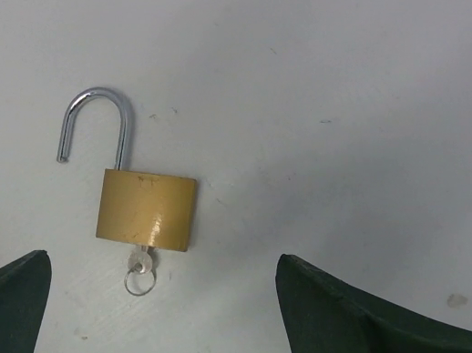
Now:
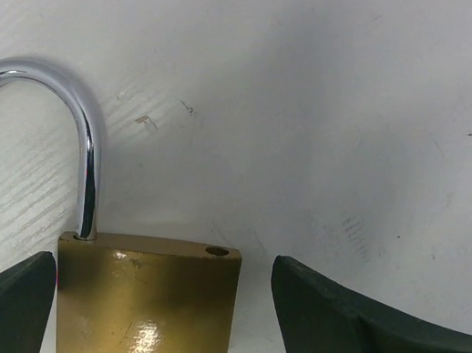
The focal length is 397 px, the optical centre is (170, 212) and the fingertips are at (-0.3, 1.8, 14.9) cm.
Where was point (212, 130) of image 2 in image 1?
[186, 121]
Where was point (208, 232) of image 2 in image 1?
[184, 173]
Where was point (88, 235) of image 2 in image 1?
[119, 167]
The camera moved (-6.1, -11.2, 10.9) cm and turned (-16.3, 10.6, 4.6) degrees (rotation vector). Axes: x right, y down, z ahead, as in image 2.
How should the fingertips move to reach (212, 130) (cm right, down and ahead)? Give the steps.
In image 1: (186, 121)
Lens distortion: small
Corrected for the turn = (186, 121) rotated by (16.3, -10.6, -4.6) degrees = (96, -10)
Disparity in y = -10 - 130 = -140 px
Pixels from centre = -10 - 212 = -222 px
Depth = (focal length * move down - pixels from centre * move ahead) / disparity = (397 * (-11.2) - (-222) * 10.9) / (-140) = (-4446.4 - (-2419.8)) / (-140) = -2026.6 / (-140) = 14.5 cm
Right of the camera = (x - centre x) * depth / focal length = (212 - 170) * 14.5 / 397 = 1.5 cm
Down from the camera = (y - centre y) * depth / focal length = (130 - 212) * 14.5 / 397 = -3.0 cm
Offset = (right, down, depth) - fingertips = (1.5, -3.0, 14.5) - (-0.3, 1.8, 14.9) = (1.8, -4.8, -0.4) cm
Between the fingers? no
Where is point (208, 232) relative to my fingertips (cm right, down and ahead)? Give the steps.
In image 1: (184, 173)
Lens distortion: small
Corrected for the turn = (184, 173) rotated by (16.3, -10.6, -4.6) degrees = (100, 53)
Disparity in y = 53 - 232 = -179 px
Pixels from centre = 53 - 212 = -159 px
Depth = (focal length * move down - pixels from centre * move ahead) / disparity = (397 * (-11.2) - (-159) * 10.9) / (-179) = (-4446.4 - (-1733.1)) / (-179) = -2713.3 / (-179) = 15.2 cm
Right of the camera = (x - centre x) * depth / focal length = (208 - 170) * 15.2 / 397 = 1.5 cm
Down from the camera = (y - centre y) * depth / focal length = (232 - 212) * 15.2 / 397 = 0.8 cm
Offset = (right, down, depth) - fingertips = (1.5, 0.8, 15.2) - (-0.3, 1.8, 14.9) = (1.8, -1.0, 0.3) cm
Between the fingers? maybe
